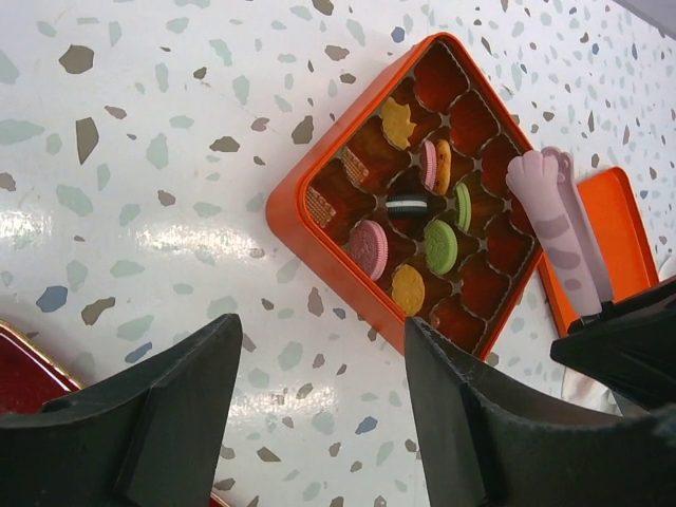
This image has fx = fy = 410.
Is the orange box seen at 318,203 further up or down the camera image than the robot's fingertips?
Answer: up
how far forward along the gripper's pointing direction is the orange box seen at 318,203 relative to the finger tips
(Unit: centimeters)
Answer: 14.4 cm
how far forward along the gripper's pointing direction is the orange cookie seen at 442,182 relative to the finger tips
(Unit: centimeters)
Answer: 15.5 cm
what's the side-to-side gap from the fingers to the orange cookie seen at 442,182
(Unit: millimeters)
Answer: 79 mm right
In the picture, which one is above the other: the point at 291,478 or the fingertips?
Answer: the fingertips
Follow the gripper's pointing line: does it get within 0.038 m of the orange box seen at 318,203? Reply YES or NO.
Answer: NO
